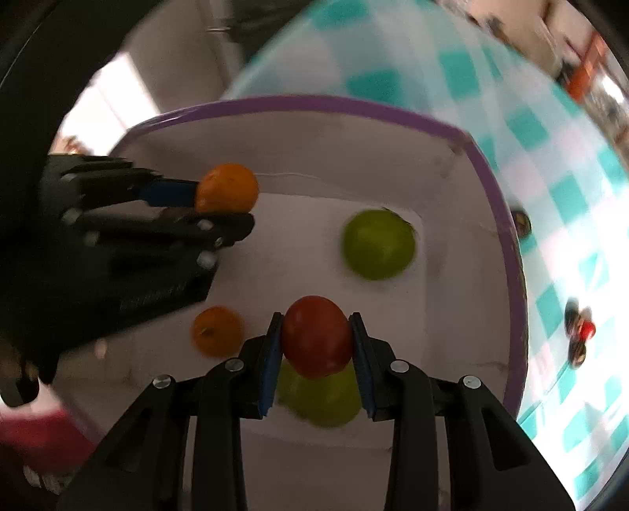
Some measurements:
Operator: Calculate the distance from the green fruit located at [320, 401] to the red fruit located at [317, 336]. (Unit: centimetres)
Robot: 6.4cm
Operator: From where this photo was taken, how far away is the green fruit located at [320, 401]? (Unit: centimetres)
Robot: 13.4cm
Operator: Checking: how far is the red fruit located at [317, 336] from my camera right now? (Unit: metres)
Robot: 0.101m
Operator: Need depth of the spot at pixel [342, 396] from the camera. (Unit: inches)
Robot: 5.4in
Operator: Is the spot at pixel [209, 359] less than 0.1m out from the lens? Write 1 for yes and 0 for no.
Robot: 0
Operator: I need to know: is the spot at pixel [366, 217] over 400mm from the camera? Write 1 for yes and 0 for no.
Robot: 0
